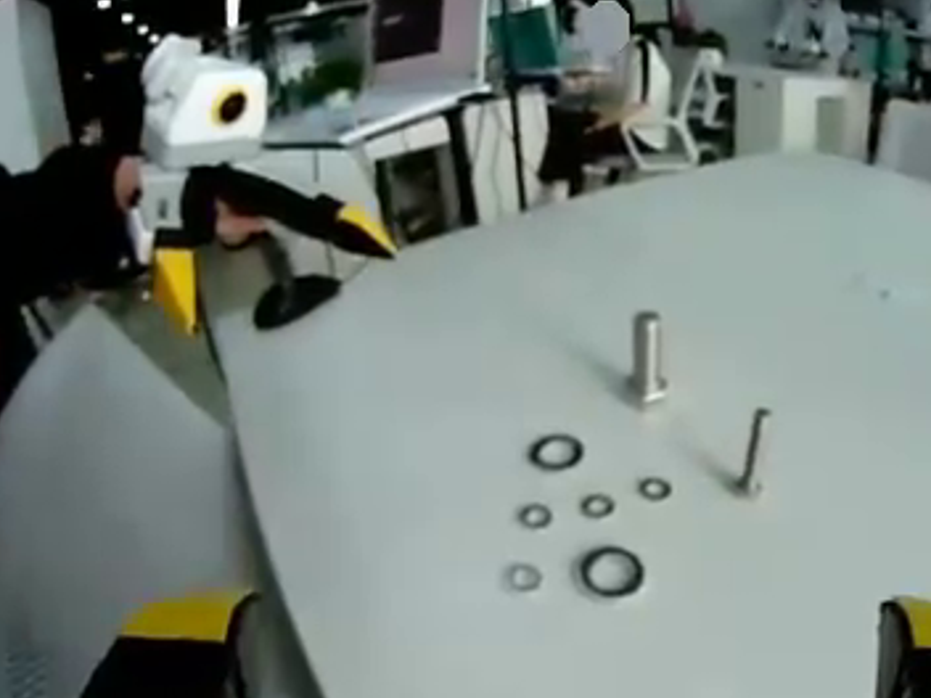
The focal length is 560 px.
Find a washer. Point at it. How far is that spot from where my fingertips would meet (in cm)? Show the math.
Where the fingertips would meet: pixel (563, 616), depth ≈ 12.5 cm
Washer: pixel (609, 572), depth ≈ 28.5 cm
Ahead = object depth - fingertip depth = 28.5 - 12.5 = 16.0 cm
Right of the fingertips ≈ 3.0 cm
Down from the fingertips ≈ 5.2 cm
Straight-line distance = √(ahead² + right² + down²) = √(16.0² + 3.0² + 5.2²) = 17.1 cm
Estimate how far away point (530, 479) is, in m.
0.351
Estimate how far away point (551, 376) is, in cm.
44.7
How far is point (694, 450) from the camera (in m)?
0.358
